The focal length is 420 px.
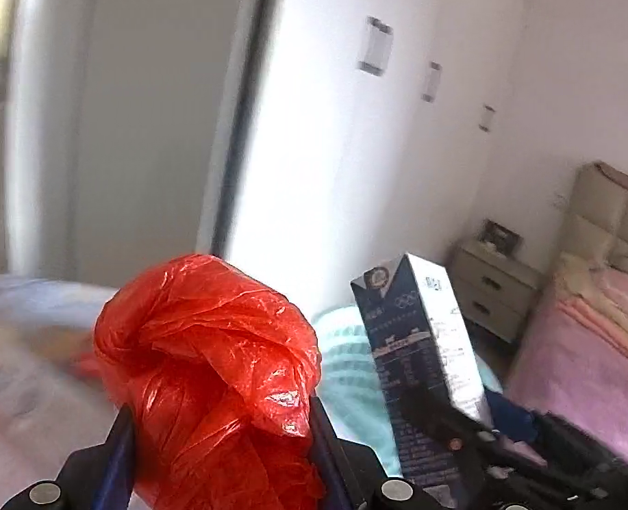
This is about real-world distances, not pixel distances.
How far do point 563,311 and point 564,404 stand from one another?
26.85 inches

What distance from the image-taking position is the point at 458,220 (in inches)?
84.69

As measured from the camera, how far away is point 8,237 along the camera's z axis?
0.879m

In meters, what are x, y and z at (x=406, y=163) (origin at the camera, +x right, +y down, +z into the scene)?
(0.291, -0.283, 1.262)

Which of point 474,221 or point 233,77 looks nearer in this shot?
point 233,77

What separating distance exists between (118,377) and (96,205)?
3.227 feet

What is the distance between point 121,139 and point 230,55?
0.369 m

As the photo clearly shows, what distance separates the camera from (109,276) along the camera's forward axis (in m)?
0.967

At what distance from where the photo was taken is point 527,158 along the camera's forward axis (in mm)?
2133

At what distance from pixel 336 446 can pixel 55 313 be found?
35.3 centimetres

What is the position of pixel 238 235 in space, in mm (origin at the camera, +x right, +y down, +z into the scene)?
(-130, -34, 724)

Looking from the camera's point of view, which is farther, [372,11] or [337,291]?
[337,291]

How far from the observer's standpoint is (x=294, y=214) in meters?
0.863

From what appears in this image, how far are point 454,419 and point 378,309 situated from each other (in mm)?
68

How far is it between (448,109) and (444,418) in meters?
1.439

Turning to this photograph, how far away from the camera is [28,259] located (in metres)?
0.948

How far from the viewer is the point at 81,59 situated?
2.836ft

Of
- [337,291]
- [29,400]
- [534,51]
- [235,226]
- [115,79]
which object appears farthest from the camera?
[534,51]

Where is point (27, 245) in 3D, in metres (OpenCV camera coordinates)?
(-0.750, -0.046, 0.931)

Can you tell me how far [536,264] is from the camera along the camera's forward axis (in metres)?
2.227

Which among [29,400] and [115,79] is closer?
[29,400]

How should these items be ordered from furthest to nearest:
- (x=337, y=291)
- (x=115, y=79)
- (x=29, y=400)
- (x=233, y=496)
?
(x=337, y=291) > (x=115, y=79) > (x=29, y=400) > (x=233, y=496)

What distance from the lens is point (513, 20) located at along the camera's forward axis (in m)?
1.754
